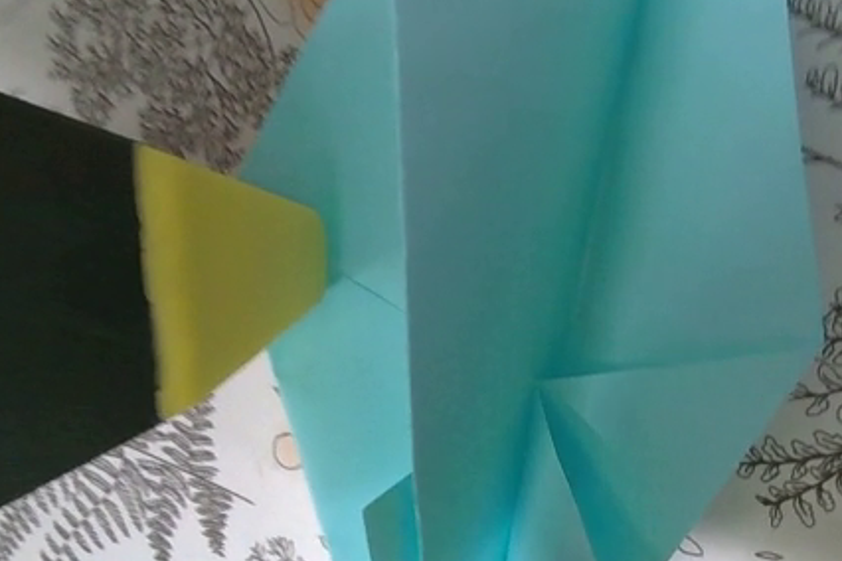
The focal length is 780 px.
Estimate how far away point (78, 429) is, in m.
0.093
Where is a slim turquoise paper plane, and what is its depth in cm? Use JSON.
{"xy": [621, 330], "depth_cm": 12.1}
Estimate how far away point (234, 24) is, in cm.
16.3
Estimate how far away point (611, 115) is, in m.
0.117
